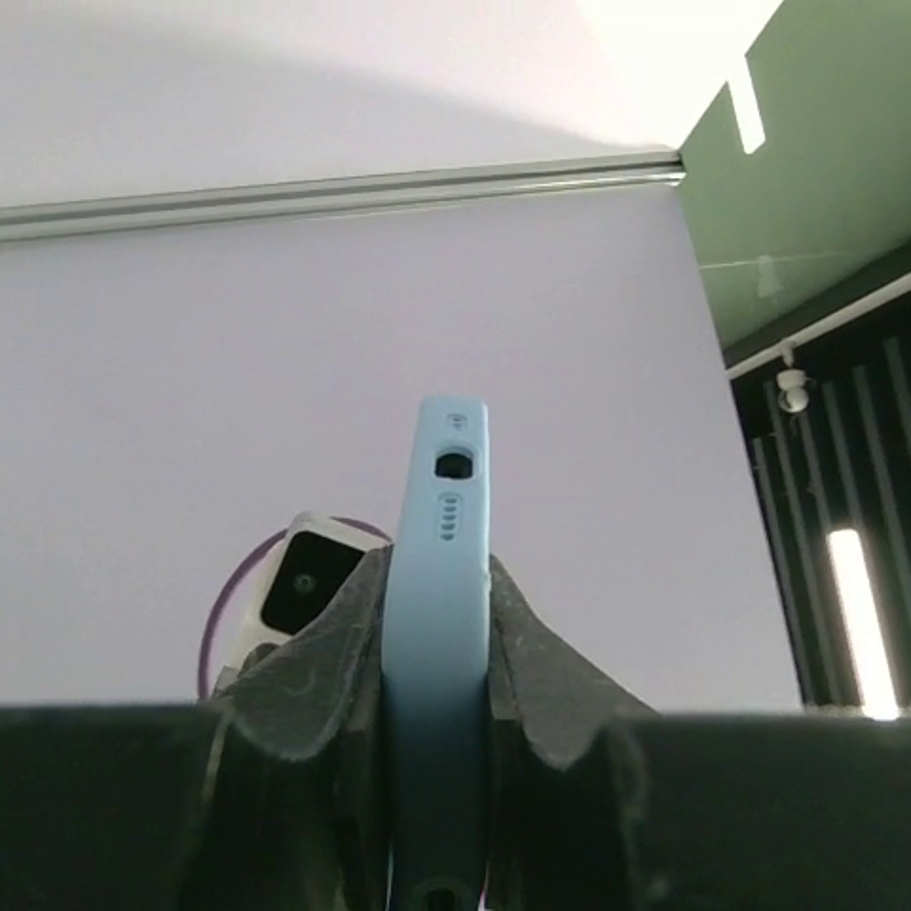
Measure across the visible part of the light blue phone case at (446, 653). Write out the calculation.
Real size: about 1.2 cm
Edge pixels: (382, 653), (488, 653)
Size in the image = 488 - 382 = 106 px
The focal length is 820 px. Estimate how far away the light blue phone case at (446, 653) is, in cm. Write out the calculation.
Distance = focal length * real size / size in the image = 820 * 1.2 / 106 = 9.3 cm
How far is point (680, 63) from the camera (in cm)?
80.9
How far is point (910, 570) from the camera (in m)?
2.282
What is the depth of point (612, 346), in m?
0.942
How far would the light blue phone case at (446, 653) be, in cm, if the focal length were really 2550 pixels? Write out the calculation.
Distance = focal length * real size / size in the image = 2550 * 1.2 / 106 = 28.9 cm
